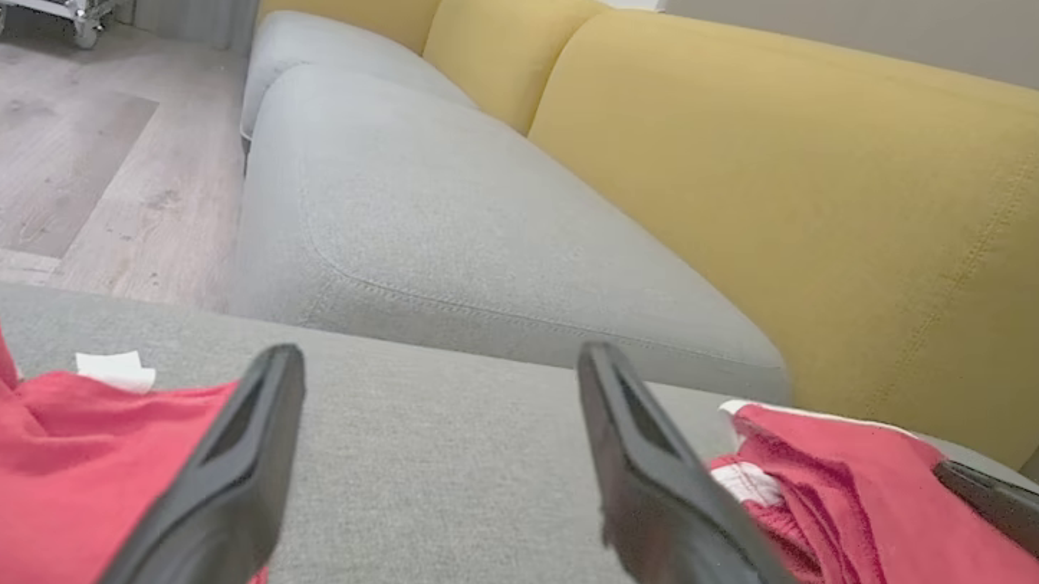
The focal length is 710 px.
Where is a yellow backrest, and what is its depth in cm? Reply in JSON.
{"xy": [917, 212], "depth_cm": 71.0}
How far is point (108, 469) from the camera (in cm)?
22.9
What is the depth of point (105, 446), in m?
0.24
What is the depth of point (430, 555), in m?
0.25
